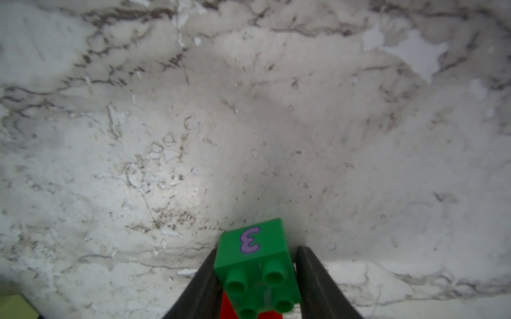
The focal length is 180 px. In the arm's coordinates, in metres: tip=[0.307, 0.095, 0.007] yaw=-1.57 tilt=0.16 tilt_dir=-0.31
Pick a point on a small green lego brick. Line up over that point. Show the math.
Small green lego brick: at (254, 269)
Where the gripper would land: (257, 260)
Error right in the image ≈ -0.002 m
Error up in the image ≈ 0.011 m (as if seen from straight overhead; perspective puts the point's pixel below the landing spot)
Image right, in the arm's axes = (cos(yaw), sin(yaw)) = (cos(-1.57), sin(-1.57)) = (0.001, -1.000)
Image up, in the arm's axes = (-sin(yaw), cos(yaw)) = (1.000, 0.001)
Move = error right * image right + error up * image up = -0.002 * (0.001, -1.000) + 0.011 * (1.000, 0.001) = (0.011, 0.002) m
Goal = tip + move = (0.307, 0.095) + (0.011, 0.002) = (0.318, 0.097) m
Distance to move = sqrt(0.011^2 + 0.002^2) = 0.011 m
Lined up to begin with (within 0.02 m)? 0.011 < 0.02, so yes
